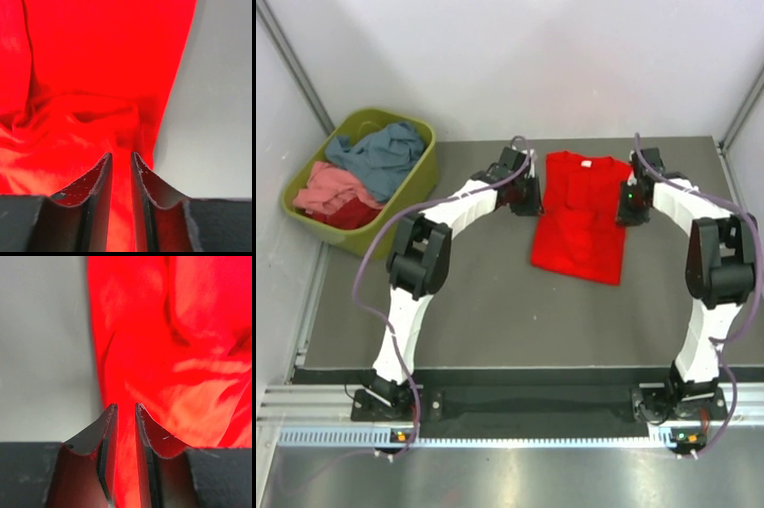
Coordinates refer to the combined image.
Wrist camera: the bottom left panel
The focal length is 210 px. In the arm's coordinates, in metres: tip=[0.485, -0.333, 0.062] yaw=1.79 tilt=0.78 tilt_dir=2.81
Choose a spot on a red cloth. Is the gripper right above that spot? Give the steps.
Red cloth: at (185, 334)
Going straight down, the gripper lands at: (111, 398)
Gap right in the image ~ 0.067 m
Gap up in the image ~ 0.052 m
Image right, in the arm's axes = (cos(yaw), sin(yaw)) = (cos(1.79), sin(1.79)) = (-0.217, 0.976)
Image up, in the arm's axes = (-sin(yaw), cos(yaw)) = (-0.976, -0.217)
Move = gap right * image right + gap up * image up = 0.067 * (-0.217, 0.976) + 0.052 * (-0.976, -0.217) = (-0.065, 0.054) m
New position = tip + move = (0.485, -0.333) + (-0.065, 0.054) = (0.420, -0.279) m
Distance to move = sqrt((-0.065)**2 + 0.054**2) = 0.085 m
Lined up (within 0.02 m)? 0.085 >= 0.02, so no
